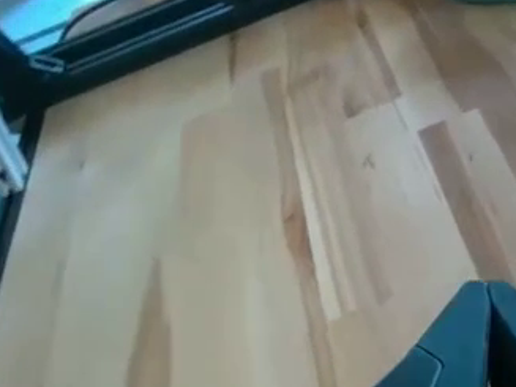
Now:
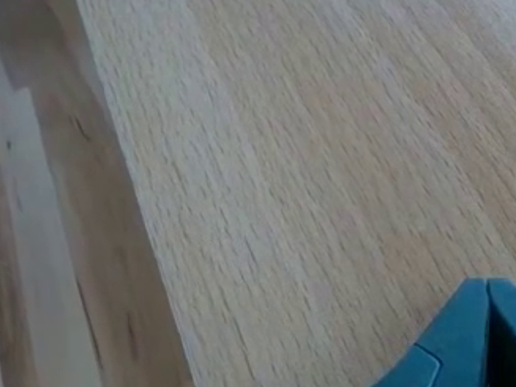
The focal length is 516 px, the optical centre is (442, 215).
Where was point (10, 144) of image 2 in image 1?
[471, 158]
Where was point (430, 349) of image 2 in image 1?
on the gripper
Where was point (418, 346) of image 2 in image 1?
on the gripper
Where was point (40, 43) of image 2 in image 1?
[479, 72]
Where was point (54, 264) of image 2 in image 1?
out of view
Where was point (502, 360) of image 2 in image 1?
on the gripper
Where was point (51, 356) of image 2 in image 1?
out of view
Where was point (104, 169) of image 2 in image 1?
out of view
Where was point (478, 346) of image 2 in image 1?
on the gripper
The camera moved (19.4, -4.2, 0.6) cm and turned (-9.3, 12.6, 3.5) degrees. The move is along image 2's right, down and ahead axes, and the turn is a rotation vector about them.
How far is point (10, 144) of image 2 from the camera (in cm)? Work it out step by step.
Match in image 1: (471, 158)
Lens distortion: too large to triangulate
Depth: about 29.0 cm
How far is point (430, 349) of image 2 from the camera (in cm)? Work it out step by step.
Match in image 1: it moves with the camera, so can't triangulate
Depth: about 7.3 cm
